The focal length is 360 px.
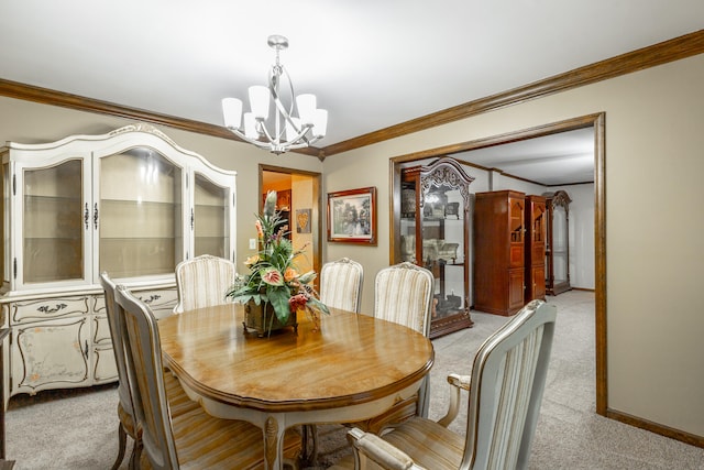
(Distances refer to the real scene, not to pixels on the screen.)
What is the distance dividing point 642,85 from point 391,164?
215cm

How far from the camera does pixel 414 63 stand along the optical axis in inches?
93.8

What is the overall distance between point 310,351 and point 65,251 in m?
2.40

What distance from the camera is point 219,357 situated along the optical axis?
4.92 feet

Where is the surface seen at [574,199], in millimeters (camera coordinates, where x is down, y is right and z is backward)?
(-766, 4845, -7789)

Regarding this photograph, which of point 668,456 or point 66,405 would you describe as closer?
point 668,456

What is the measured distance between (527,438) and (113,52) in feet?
9.47

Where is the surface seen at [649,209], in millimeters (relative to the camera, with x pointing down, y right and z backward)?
(-158, 1857, -2234)

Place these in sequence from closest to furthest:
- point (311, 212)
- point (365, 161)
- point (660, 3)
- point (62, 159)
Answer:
point (660, 3)
point (62, 159)
point (365, 161)
point (311, 212)

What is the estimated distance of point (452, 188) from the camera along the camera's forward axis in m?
4.66

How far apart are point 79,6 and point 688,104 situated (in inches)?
133

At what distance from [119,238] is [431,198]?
3.25 m

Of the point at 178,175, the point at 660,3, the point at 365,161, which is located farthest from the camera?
the point at 365,161

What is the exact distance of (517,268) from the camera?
18.0 ft

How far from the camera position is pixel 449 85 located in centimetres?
274

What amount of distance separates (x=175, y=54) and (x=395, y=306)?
6.96 ft

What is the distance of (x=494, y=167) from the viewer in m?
5.91

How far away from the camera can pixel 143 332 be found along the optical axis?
3.42 feet

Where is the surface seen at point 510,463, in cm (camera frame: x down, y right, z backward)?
(60, 42, -94)

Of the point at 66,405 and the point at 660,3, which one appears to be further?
the point at 66,405

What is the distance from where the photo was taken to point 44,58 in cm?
232

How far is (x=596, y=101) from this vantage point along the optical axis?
246cm
